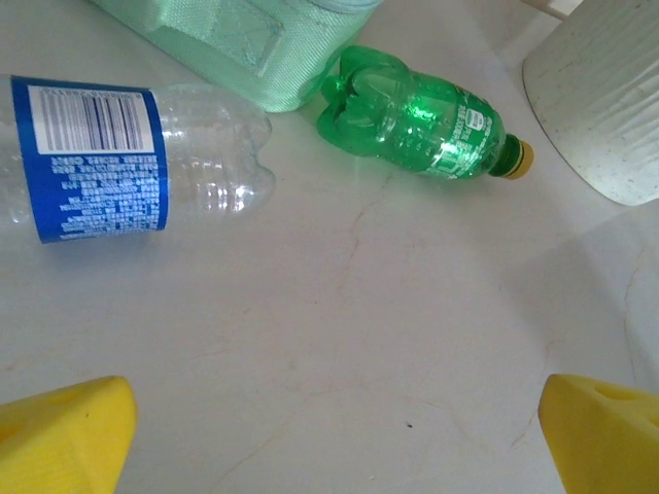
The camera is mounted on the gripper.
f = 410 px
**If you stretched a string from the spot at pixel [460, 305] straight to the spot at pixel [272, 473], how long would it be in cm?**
About 15.3 cm apart.

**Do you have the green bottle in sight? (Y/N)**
Y

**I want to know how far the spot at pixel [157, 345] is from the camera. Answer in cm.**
Somewhere near 16.7 cm.

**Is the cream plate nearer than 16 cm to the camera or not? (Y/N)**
No cream plate in view, so I can't say.

